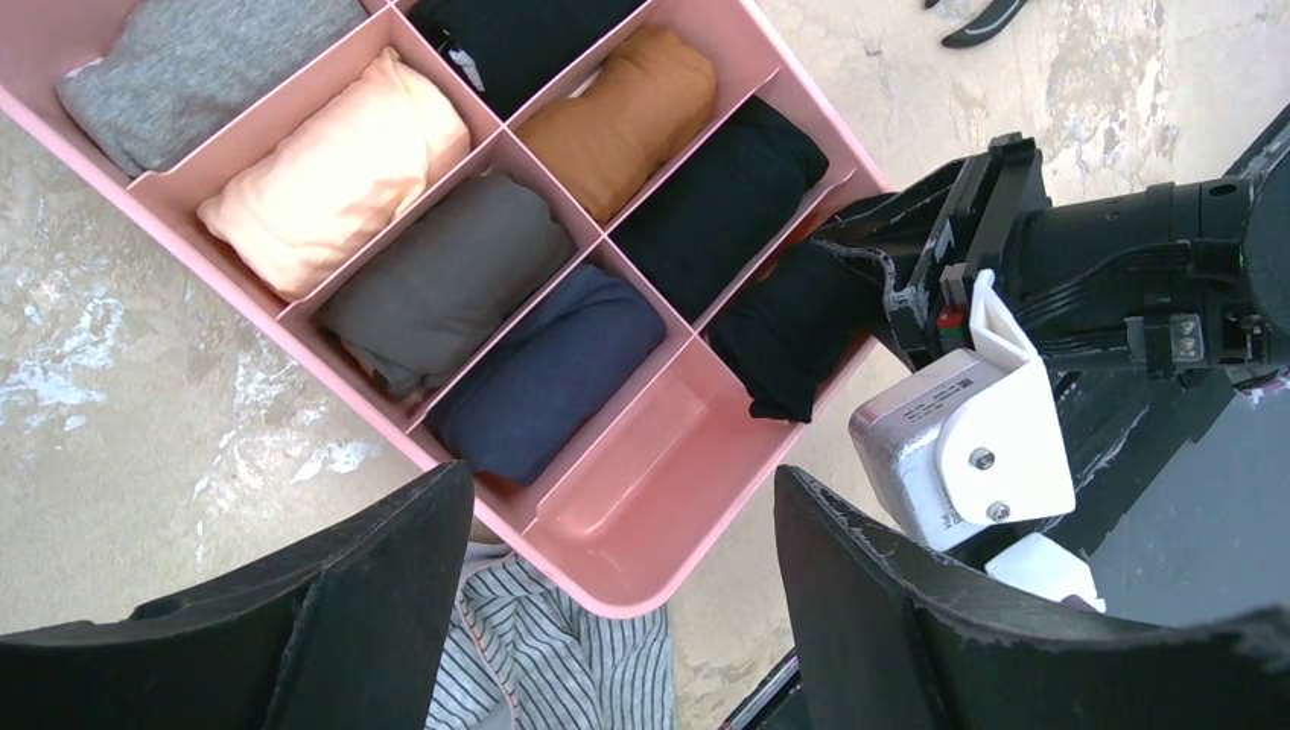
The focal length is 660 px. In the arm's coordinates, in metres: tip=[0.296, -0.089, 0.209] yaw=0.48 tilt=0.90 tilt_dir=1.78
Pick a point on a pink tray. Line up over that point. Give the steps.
Pink tray: pixel (619, 517)
Going straight down, the gripper lands at: (527, 429)
Error right in the image ≈ 0.048 m
Error up in the image ≈ -0.046 m
Image right, in the arm's axes = (cos(yaw), sin(yaw)) = (cos(0.48), sin(0.48)) = (0.887, 0.462)
Image up, in the arm's axes = (-sin(yaw), cos(yaw)) = (-0.462, 0.887)
Move = error right · image right + error up · image up = 0.048 · (0.887, 0.462) + (-0.046) · (-0.462, 0.887) = (0.064, -0.019) m
Target = tip + move = (0.296, -0.089) + (0.064, -0.019) = (0.360, -0.108) m
Length of the move = √(0.064² + (-0.019)²) = 0.067 m
Lined up before moving (within 0.02 m)? 0.067 ≥ 0.02, so no
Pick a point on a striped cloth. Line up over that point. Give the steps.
Striped cloth: pixel (548, 668)
Going straight down, the gripper lands at: (527, 429)
Error right in the image ≈ 0.020 m
Error up in the image ≈ -0.128 m
Image right, in the arm's axes = (cos(yaw), sin(yaw)) = (cos(0.48), sin(0.48)) = (0.887, 0.462)
Image up, in the arm's axes = (-sin(yaw), cos(yaw)) = (-0.462, 0.887)
Move = error right · image right + error up · image up = 0.020 · (0.887, 0.462) + (-0.128) · (-0.462, 0.887) = (0.077, -0.104) m
Target = tip + move = (0.296, -0.089) + (0.077, -0.104) = (0.373, -0.193) m
Length of the move = √(0.077² + (-0.104)²) = 0.129 m
Lined up before moving (within 0.02 m)? 0.129 ≥ 0.02, so no
